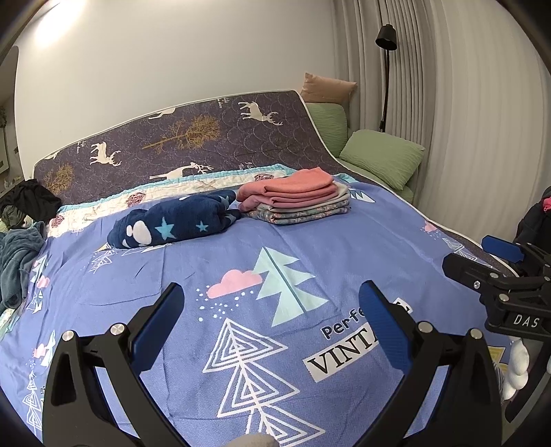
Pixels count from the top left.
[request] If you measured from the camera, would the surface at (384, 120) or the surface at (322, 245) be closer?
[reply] The surface at (322, 245) is nearer.
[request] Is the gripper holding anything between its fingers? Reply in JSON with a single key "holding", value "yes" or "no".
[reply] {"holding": "no"}
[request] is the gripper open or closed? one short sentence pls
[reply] The gripper is open.
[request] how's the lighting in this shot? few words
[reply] bright and fairly even
